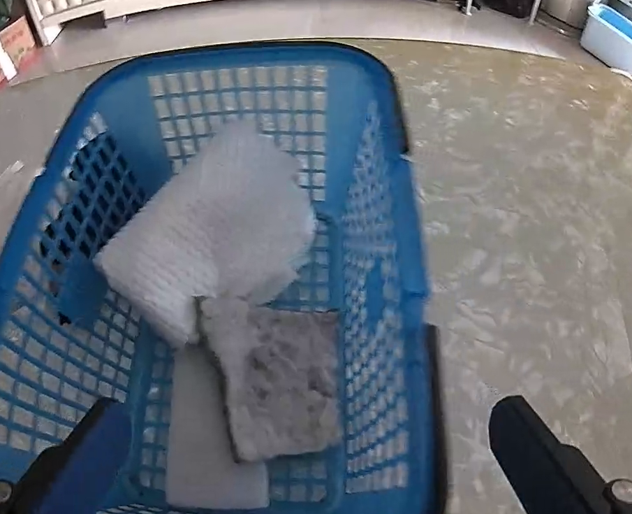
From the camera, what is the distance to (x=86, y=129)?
0.722 feet

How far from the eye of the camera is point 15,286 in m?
0.161

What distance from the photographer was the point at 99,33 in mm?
1394

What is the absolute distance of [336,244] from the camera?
316 millimetres

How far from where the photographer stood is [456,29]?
53.98 inches

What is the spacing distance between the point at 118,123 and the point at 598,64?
180.3 cm

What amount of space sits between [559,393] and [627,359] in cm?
8.1

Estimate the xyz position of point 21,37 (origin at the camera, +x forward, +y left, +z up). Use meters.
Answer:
(1.238, 1.162, 0.892)

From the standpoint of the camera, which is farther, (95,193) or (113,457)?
(95,193)

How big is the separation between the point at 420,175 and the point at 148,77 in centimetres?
23.8

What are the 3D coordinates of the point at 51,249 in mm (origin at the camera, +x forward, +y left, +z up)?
(191, 137, 5)

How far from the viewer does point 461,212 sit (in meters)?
0.346

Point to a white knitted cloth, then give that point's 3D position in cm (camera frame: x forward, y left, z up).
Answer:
[210,234], at (25.0, 6.3, 1.4)

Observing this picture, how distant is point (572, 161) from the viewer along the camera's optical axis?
0.386 meters

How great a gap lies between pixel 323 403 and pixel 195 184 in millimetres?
152

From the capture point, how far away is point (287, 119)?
27.3 centimetres

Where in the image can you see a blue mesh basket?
(378, 247)

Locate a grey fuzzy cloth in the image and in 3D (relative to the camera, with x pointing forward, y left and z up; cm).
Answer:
[278, 380], at (24.4, 2.2, -7.3)

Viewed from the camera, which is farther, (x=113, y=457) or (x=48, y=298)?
(x=48, y=298)

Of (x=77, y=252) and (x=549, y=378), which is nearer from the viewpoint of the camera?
(x=77, y=252)
